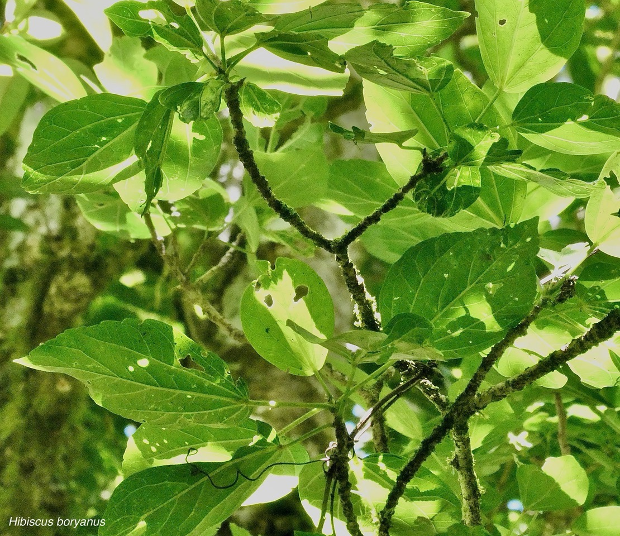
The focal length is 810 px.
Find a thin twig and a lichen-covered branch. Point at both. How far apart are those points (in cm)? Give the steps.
Thin twig: pixel (562, 425), depth ≈ 51.3 cm
Lichen-covered branch: pixel (467, 474), depth ≈ 37.4 cm
Difference across the image ≈ 8.8 cm
Depth difference = 51.3 - 37.4 = 13.9 cm
Total distance = sqrt(difference across the image^2 + depth difference^2) = sqrt(8.8^2 + 13.9^2) = 16.5 cm
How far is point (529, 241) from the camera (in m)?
0.356
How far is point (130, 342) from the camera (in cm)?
35.9
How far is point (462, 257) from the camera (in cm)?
35.9
